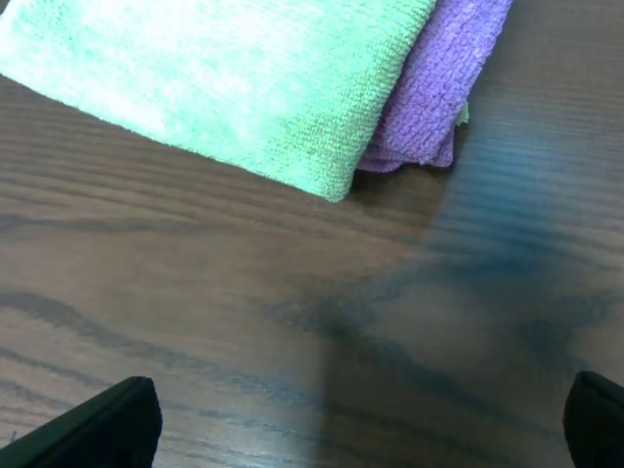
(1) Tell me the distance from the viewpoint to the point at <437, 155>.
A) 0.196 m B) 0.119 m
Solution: A)
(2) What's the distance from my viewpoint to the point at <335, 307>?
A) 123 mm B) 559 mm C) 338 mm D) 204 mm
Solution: D)
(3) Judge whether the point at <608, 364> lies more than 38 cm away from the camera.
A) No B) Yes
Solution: A)
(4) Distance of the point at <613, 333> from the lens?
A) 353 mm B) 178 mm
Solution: B)
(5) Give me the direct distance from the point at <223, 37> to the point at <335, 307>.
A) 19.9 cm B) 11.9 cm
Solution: B)
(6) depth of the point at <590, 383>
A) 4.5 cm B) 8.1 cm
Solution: B)
